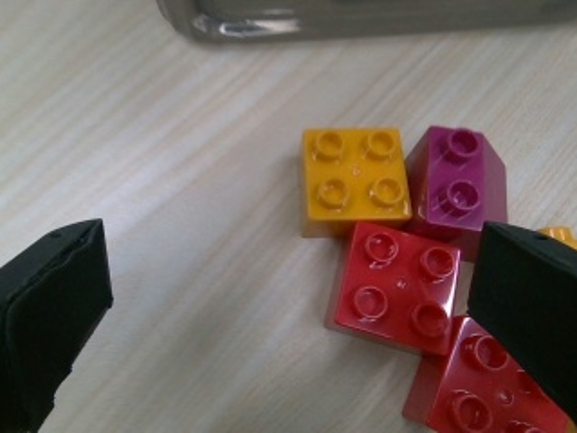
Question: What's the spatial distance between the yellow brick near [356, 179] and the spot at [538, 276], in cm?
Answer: 5.9 centimetres

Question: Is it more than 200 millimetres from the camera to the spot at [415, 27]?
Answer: No

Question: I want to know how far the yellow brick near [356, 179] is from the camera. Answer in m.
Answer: 0.124 metres

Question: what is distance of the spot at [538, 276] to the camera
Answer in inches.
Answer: 3.0 inches

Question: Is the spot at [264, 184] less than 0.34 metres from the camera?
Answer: Yes

